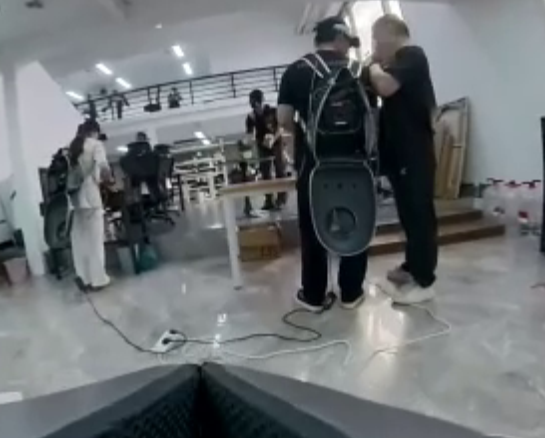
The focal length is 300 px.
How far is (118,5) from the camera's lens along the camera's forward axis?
95.38 inches

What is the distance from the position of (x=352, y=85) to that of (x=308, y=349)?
1.29 metres

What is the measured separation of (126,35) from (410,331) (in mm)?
3726

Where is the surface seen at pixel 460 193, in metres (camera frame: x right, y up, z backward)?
(2.427, 0.318, -3.764)

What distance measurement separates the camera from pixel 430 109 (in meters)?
1.56

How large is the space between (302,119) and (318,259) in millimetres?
776

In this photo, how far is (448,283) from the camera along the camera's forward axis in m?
1.99

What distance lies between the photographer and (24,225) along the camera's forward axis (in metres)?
2.81

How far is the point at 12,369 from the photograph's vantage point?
115.7 centimetres

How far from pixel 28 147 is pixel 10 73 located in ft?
3.14

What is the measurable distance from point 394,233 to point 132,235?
8.648 feet

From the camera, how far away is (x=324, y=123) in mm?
1497

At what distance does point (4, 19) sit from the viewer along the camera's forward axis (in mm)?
1974

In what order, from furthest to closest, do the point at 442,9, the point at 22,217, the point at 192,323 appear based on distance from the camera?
the point at 442,9 > the point at 22,217 > the point at 192,323

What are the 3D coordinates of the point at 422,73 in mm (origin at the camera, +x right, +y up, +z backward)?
(812, 748, -1489)

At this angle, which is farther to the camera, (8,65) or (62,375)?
(8,65)

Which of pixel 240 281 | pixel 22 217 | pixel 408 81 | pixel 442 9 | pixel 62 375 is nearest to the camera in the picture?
pixel 62 375

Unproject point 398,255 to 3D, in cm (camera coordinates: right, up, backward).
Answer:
(111.0, -31.2, -267.0)

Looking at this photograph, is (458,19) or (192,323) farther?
(458,19)

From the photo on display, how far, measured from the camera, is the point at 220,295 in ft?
7.04

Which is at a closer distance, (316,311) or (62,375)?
(62,375)

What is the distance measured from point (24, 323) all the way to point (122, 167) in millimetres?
2220

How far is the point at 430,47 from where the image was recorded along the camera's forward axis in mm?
3856
